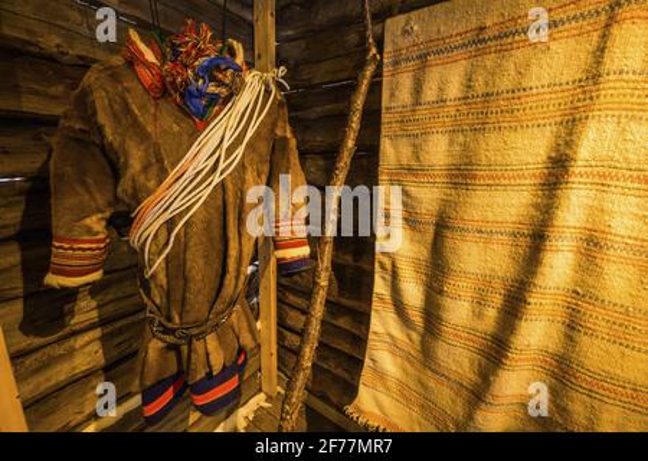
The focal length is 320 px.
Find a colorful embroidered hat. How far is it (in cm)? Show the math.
Position in the image: (189, 69)
Edges: (124, 49), (241, 85)
Size in the image = √((241 - 124)² + (85 - 49)²) = 122 px
Real size ≈ 31.7 cm
Distance = focal length × real size / size in the image = 320 × 31.7 / 122 = 83.1 cm
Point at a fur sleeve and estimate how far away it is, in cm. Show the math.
Position in the image: (285, 200)
Edges: (281, 100), (293, 272)
Size in the image = √((293 - 281)² + (272 - 100)²) = 172 px
Real size ≈ 54.8 cm
Distance = focal length × real size / size in the image = 320 × 54.8 / 172 = 102.0 cm
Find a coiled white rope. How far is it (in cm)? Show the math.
Position in the image: (203, 164)
Edges: (138, 249), (280, 68)
Size in the image = √((280 - 138)² + (249 - 68)²) = 230 px
Real size ≈ 61.7 cm
Distance = focal length × real size / size in the image = 320 × 61.7 / 230 = 85.8 cm
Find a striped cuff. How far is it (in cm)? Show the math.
Position in the image: (219, 388)
Edges: (198, 408), (246, 357)
Size in the image = √((246 - 198)² + (408 - 357)²) = 70 px
Real size ≈ 21.8 cm
Distance = focal length × real size / size in the image = 320 × 21.8 / 70 = 99.7 cm
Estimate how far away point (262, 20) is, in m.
1.35
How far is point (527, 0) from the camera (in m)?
0.82
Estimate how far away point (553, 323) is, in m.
0.89
